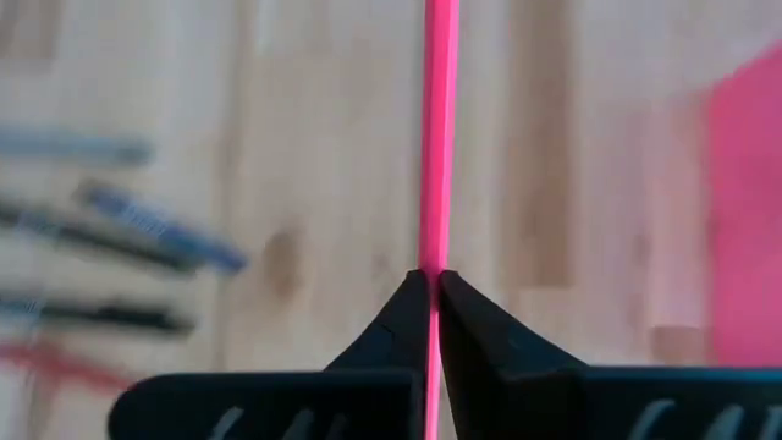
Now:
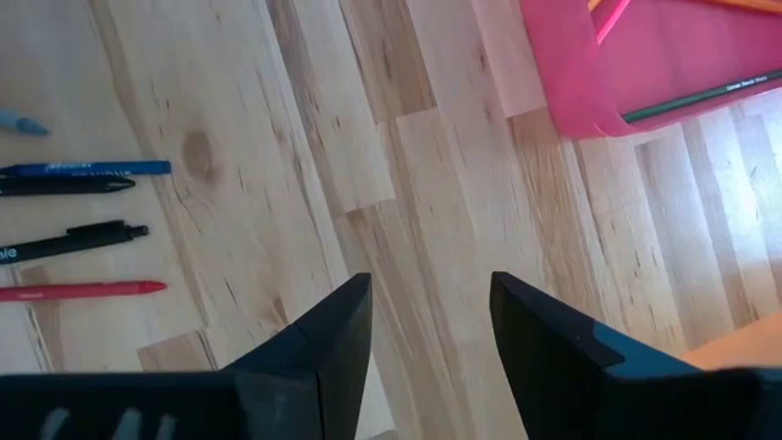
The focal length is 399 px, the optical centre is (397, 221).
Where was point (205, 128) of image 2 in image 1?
[300, 232]
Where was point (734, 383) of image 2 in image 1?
on the gripper
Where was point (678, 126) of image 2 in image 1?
out of view
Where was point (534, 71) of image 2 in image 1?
[703, 280]
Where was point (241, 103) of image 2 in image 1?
[349, 215]
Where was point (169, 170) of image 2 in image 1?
[243, 267]
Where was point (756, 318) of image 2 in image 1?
out of view
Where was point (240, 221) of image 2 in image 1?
[298, 353]
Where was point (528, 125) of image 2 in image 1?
[678, 343]
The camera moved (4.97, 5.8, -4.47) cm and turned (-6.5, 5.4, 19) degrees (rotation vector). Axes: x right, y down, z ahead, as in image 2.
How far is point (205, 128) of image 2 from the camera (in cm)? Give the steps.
In image 1: (300, 232)
Lens distortion: small
Without the rotation = (300, 232) rotated by (6.5, -5.4, -19) degrees = (262, 225)
Shift in y = 225 − 128 = 97 px
Pixels from centre = 225 − 221 = 4 px
Depth = (focal length × move down − pixels from centre × move ahead) ÷ shift = (399 × 5.8 − 4 × (-4.47)) ÷ 97 = (2314.2 − (-17.88)) ÷ 97 = 2332.08 ÷ 97 = 24.0 cm
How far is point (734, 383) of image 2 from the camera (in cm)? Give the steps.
In image 1: it moves with the camera, so can't triangulate
Depth by eye ≈ 3.9 cm
